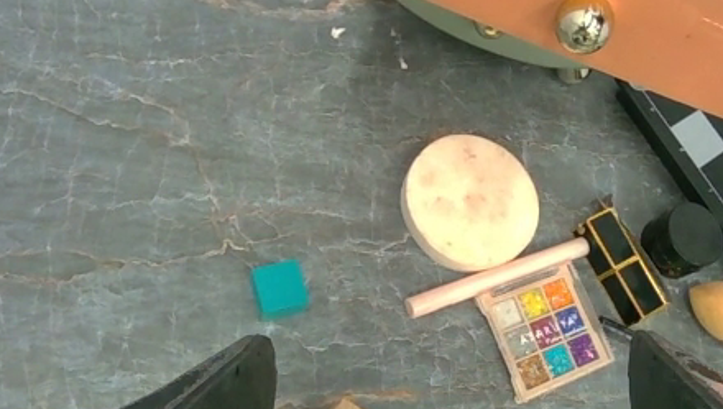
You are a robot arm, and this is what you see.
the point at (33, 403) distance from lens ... 362 millimeters
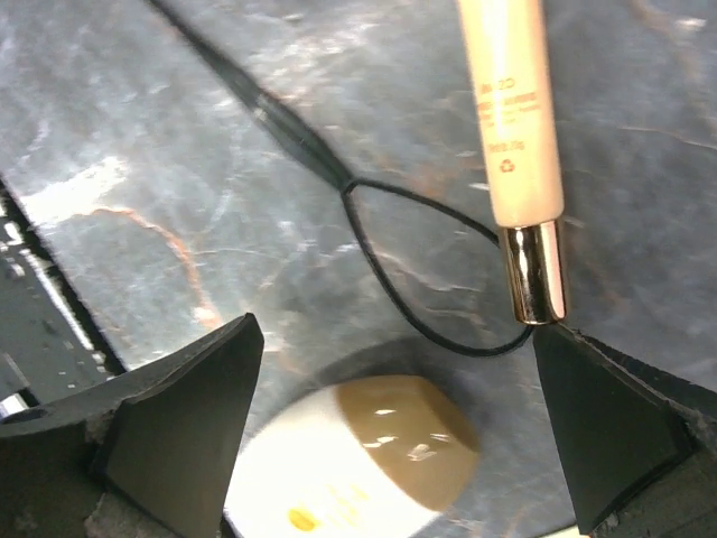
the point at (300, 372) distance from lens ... 175 millimeters
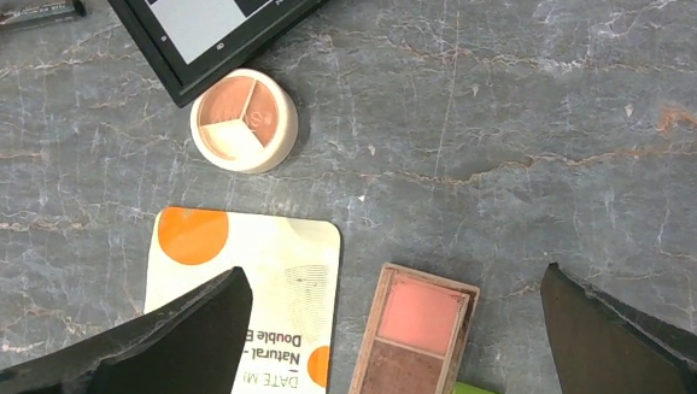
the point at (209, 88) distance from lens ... 258 millimeters
